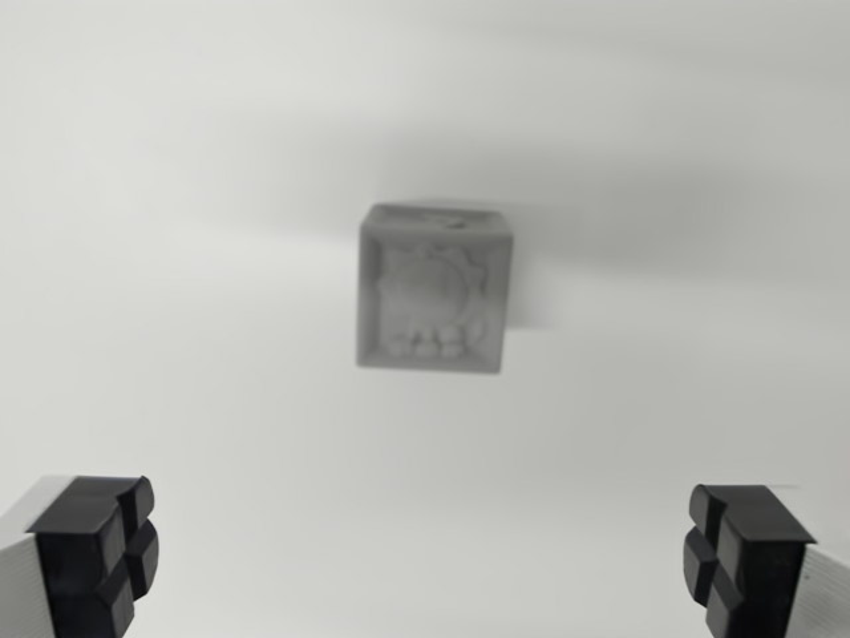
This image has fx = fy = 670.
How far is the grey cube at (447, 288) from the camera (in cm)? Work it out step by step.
True size ≈ 5.3 cm
Opposite edges: (359, 284), (506, 292)
Size in the image = √((506 - 359)² + (292 - 284)²) = 147 px
Distance = focal length · true size / size in the image = 670 · 5.3 / 147 = 24.2 cm
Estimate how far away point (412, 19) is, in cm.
26.3
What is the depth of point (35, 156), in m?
0.28
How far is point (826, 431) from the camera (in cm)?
31.0
